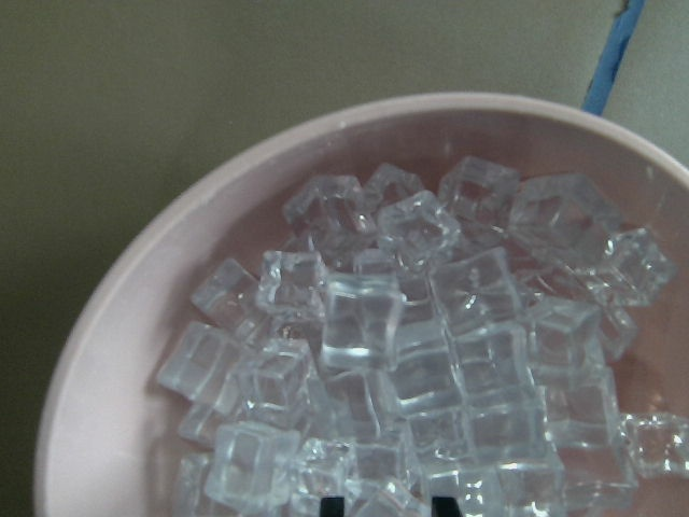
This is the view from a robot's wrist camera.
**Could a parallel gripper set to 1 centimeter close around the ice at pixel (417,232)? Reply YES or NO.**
NO.

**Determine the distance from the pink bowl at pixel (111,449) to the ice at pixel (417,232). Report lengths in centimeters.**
Looks like 11.0 centimeters.

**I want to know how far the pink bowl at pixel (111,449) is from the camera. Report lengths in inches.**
That's 5.6 inches.

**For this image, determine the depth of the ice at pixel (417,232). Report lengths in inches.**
Maybe 6.1 inches.

